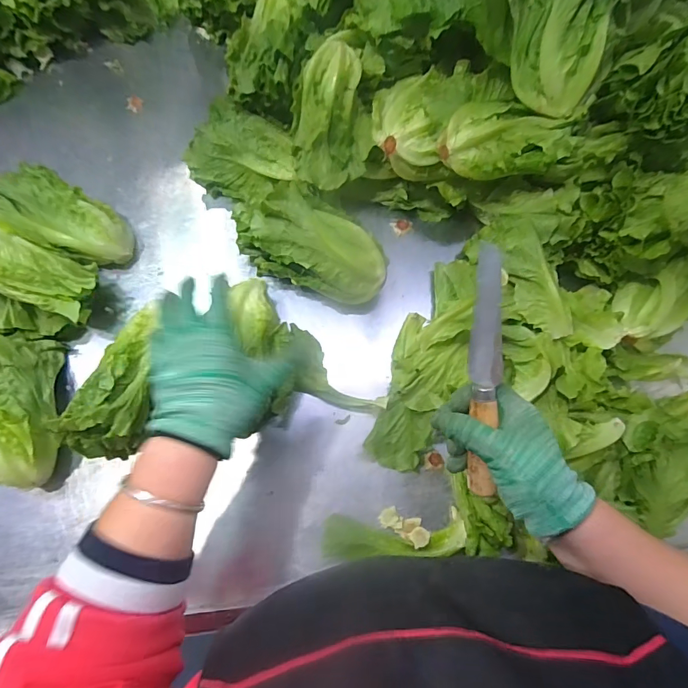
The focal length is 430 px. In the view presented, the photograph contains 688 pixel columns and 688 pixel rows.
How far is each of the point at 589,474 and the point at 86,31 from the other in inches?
35.60

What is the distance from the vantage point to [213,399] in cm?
32.0

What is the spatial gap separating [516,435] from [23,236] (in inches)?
20.89

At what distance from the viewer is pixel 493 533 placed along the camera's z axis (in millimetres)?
421

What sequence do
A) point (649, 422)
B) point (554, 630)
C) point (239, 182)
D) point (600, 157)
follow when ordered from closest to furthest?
point (554, 630), point (649, 422), point (600, 157), point (239, 182)

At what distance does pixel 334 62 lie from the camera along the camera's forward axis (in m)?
0.48

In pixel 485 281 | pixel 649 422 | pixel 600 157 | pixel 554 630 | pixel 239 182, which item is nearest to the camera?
pixel 554 630

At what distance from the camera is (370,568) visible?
28.7 centimetres

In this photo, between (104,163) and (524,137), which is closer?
(524,137)

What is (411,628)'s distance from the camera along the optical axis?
231 millimetres

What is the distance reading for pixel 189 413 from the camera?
1.034 ft

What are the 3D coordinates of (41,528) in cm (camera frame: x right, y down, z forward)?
(-32.7, 19.9, 46.0)

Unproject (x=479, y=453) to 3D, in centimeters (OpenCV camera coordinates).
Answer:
(10.3, 8.3, 32.4)

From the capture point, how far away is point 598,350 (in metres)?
0.44

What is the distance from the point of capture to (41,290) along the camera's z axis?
1.507 ft

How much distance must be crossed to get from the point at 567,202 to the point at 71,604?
0.56m

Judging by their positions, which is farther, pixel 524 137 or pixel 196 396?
pixel 524 137

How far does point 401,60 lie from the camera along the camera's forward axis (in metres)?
0.52

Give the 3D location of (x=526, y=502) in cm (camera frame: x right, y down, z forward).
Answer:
(13.3, 11.6, 31.2)

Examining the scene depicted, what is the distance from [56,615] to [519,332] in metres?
0.44

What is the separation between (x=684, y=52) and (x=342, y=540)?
0.65 metres

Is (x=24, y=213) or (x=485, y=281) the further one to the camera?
(x=24, y=213)

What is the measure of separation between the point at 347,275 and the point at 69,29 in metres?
0.58
